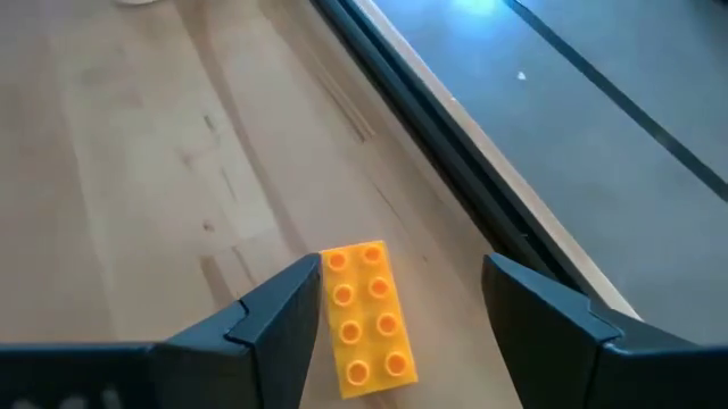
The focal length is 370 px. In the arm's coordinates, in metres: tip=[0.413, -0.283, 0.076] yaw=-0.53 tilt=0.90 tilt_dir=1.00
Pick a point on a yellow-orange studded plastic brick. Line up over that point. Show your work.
Yellow-orange studded plastic brick: at (372, 352)
Spot straight below the gripper: (389, 317)
Error right in the image ≈ -0.007 m
Error up in the image ≈ -0.013 m
Image right, in the arm's axes = (cos(yaw), sin(yaw)) = (cos(-0.53), sin(-0.53)) = (0.863, -0.506)
Image up, in the arm's axes = (-sin(yaw), cos(yaw)) = (0.506, 0.863)
Move = error right * image right + error up * image up = -0.007 * (0.863, -0.506) + (-0.013) * (0.506, 0.863) = (-0.013, -0.008) m
Target = tip + move = (0.413, -0.283) + (-0.013, -0.008) = (0.400, -0.291) m
Length of the move = sqrt((-0.013)^2 + (-0.008)^2) = 0.015 m
Lined up already (within 0.02 m)? 0.015 < 0.02, so yes
